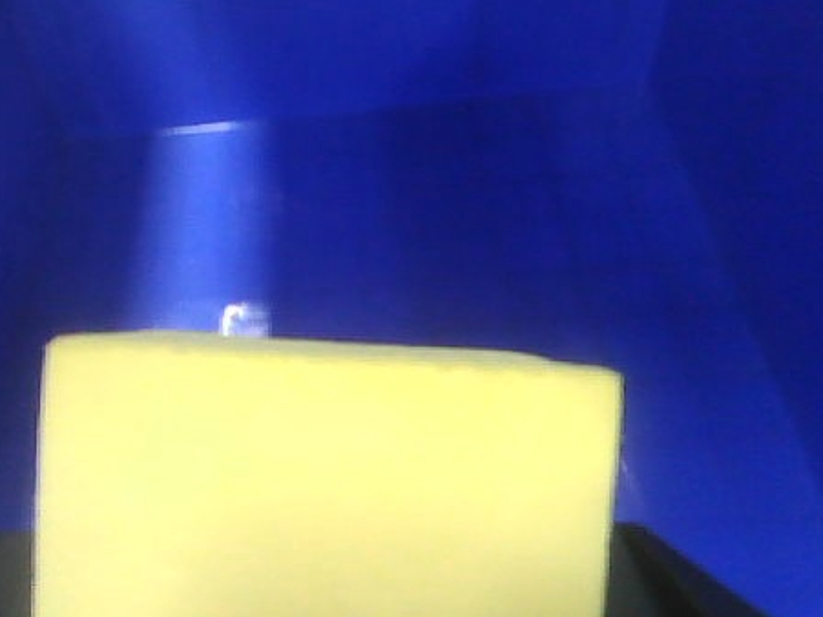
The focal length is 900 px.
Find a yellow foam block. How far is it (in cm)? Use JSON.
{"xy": [322, 555], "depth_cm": 8.5}
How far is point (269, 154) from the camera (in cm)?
47.3
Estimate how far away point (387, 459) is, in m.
0.09
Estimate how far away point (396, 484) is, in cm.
8.5
